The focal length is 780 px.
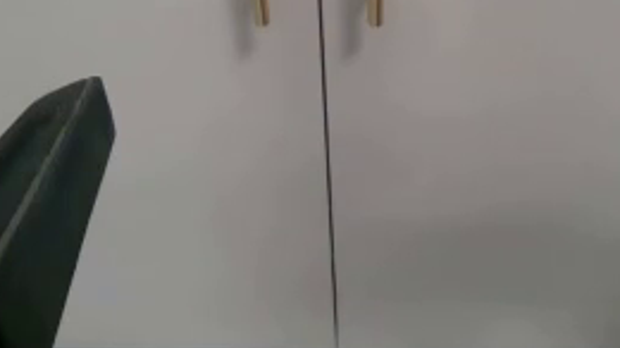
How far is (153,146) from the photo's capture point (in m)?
0.644

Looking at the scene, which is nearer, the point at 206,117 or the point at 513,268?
the point at 206,117

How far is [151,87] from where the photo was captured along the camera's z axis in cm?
60.1

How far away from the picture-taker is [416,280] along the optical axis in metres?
0.752

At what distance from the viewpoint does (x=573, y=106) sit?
594 mm

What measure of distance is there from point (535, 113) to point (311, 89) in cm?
17.9

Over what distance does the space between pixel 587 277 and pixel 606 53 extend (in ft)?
0.871

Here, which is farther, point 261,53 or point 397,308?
point 397,308

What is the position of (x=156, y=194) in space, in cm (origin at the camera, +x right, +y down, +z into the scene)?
(-13.6, 1.8, 68.2)

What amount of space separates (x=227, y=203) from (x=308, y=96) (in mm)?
143

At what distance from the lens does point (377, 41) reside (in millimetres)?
562

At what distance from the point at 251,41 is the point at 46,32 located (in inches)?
5.98

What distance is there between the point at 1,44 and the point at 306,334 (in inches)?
16.85

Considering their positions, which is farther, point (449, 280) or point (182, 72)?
point (449, 280)

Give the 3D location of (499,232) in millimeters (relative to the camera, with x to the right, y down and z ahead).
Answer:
(173, 54, 698)

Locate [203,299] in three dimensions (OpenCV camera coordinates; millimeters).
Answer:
(-108, 127, 784)

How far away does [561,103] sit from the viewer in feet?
1.946

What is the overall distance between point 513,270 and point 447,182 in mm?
140

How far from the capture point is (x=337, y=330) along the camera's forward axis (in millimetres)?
813

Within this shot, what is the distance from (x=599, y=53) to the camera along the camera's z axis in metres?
0.558

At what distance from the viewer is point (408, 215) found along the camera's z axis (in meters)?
0.689
